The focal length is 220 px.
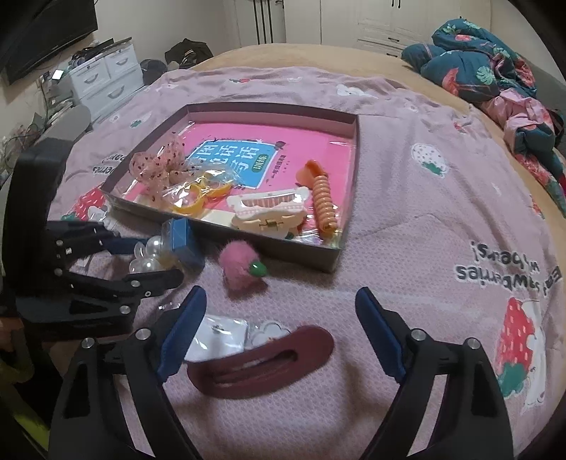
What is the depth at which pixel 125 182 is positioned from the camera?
0.253 metres

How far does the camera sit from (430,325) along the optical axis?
13.4cm

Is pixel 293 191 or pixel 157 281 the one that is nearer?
pixel 157 281

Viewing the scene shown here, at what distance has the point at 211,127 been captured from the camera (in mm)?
326

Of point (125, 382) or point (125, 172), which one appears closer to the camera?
point (125, 382)

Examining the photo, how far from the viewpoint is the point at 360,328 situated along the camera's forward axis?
14.4 centimetres

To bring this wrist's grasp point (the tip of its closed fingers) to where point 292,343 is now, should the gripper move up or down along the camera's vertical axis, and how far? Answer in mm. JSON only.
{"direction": "down", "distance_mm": 34}

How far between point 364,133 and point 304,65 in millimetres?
553

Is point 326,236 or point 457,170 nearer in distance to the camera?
point 326,236

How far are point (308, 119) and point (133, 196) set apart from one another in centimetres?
27.6

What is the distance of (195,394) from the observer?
0.391 ft

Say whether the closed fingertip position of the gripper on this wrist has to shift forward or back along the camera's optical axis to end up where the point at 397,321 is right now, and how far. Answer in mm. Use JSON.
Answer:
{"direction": "back", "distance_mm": 52}

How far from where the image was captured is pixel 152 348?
0.203ft

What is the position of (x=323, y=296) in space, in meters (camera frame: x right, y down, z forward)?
(0.034, 0.050, 0.165)

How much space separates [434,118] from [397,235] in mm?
352

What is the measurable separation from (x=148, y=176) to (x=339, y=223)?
0.227 metres

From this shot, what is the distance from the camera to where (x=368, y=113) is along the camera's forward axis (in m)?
0.327

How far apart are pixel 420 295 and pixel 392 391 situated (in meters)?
0.084

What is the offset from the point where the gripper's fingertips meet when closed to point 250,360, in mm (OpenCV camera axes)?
(-20, 45, -9)

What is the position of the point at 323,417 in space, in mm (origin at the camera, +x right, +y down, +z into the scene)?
(29, 126, 106)

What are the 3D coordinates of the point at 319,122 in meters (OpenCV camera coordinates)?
(0.058, -0.164, 0.290)

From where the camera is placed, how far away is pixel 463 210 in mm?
192

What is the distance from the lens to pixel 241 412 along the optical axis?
11.1 cm

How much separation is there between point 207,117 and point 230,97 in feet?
0.287

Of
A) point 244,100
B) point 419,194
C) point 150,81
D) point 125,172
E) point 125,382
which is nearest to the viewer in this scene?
point 125,382

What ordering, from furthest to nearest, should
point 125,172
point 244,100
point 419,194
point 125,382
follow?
point 244,100 → point 125,172 → point 419,194 → point 125,382

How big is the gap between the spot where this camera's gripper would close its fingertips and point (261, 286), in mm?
48
